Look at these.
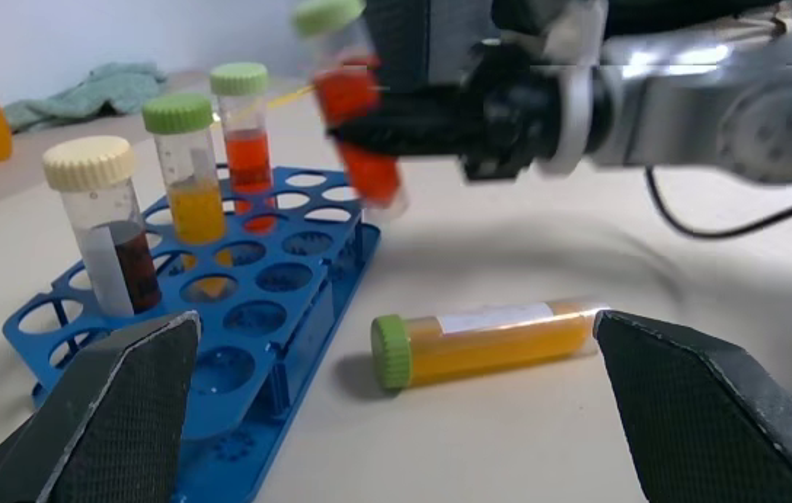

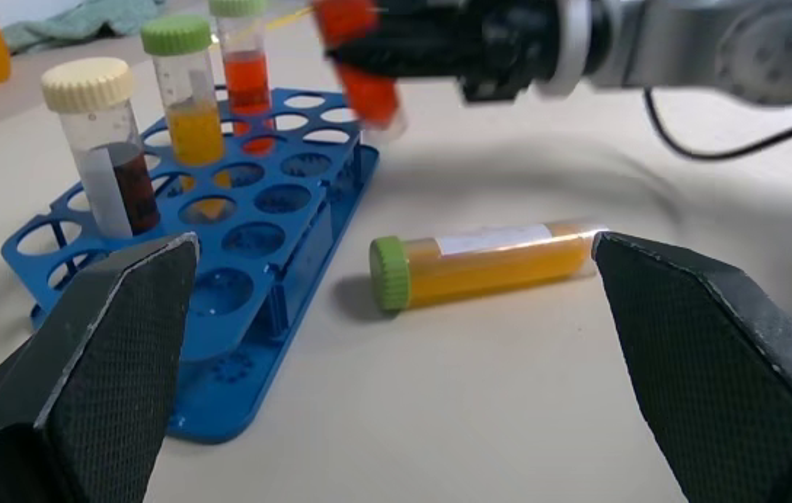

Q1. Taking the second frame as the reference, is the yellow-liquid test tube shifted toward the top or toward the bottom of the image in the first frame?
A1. toward the bottom

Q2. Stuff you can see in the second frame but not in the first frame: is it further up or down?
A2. down

